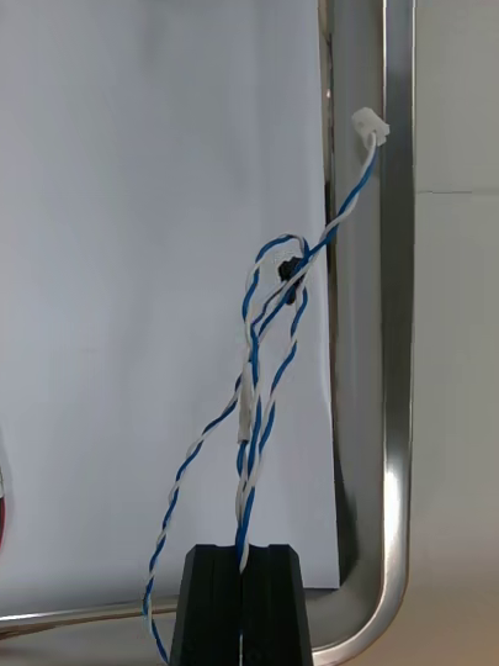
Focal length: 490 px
range to pixel x=438, y=649: 23.9 cm
depth of the tray near x=398, y=299: 16.7 cm
farther item, pixel x=392, y=63 vs pixel x=100, y=308: pixel x=100, y=308
the tray near x=398, y=299–pixel x=392, y=63 distance: 7.6 cm
estimated depth of pixel x=27, y=438: 19.0 cm
spatial distance pixel x=404, y=310 to pixel x=438, y=649: 18.1 cm
pixel x=388, y=172 camera range: 15.8 cm
